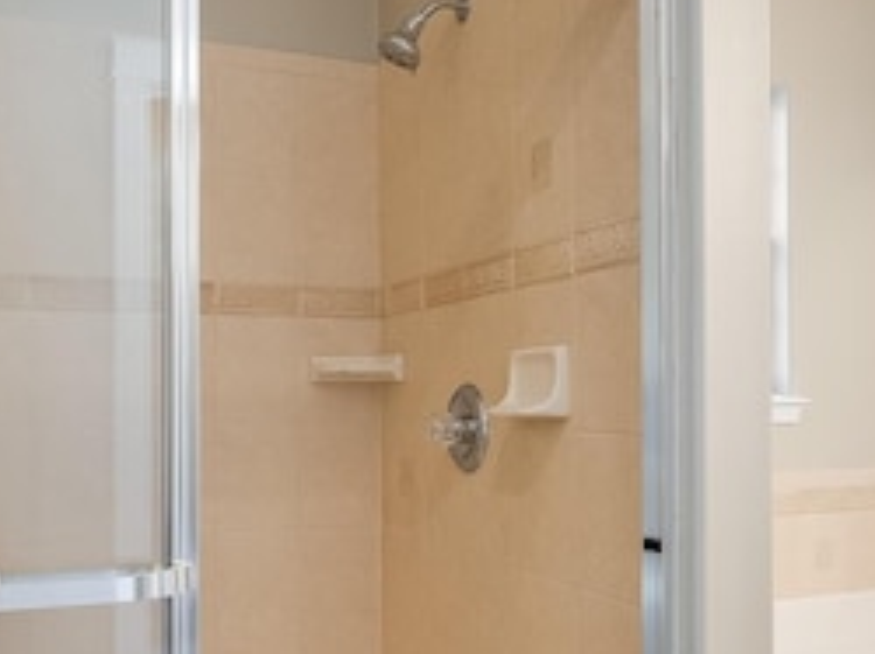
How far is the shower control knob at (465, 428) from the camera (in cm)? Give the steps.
Opposite edges: (474, 383), (458, 470)
Real span ≈ 17.3 cm
Span in pixels = sqrt((474 - 458)^2 + (470 - 383)^2) = 88 px
Focal length ≈ 960 px
Distance from the camera = focal length * real span / span in pixels = 960 * 17.3 / 88 = 188.7 cm
